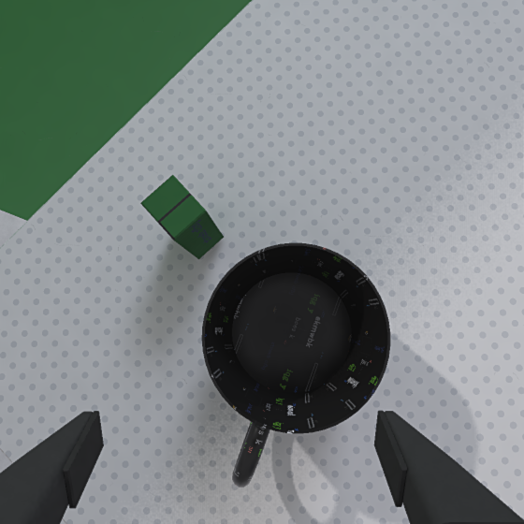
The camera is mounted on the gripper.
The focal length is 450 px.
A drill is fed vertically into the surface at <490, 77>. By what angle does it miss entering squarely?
0 deg.
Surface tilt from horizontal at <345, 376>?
85 deg.
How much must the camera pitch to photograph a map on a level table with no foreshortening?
8 deg.
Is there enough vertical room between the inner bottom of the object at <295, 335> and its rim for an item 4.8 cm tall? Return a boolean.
True
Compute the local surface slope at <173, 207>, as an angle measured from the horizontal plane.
0 deg.
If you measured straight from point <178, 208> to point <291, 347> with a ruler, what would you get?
11.8 cm.
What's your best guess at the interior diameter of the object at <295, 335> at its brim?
8.7 cm.
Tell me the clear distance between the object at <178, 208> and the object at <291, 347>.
3.4 cm.
